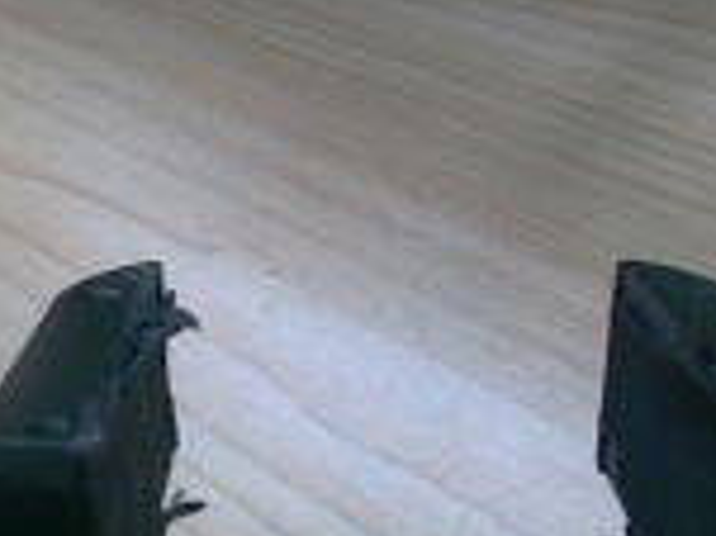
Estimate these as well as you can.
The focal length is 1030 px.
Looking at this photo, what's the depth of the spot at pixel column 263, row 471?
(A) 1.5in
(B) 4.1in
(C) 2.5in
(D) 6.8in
(D) 6.8in
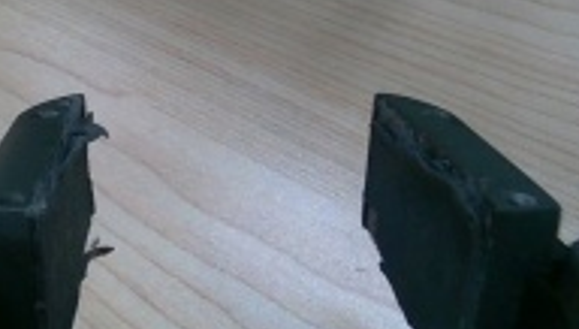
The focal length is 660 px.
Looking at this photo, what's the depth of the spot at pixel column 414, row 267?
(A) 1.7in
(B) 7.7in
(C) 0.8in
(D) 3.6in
(D) 3.6in
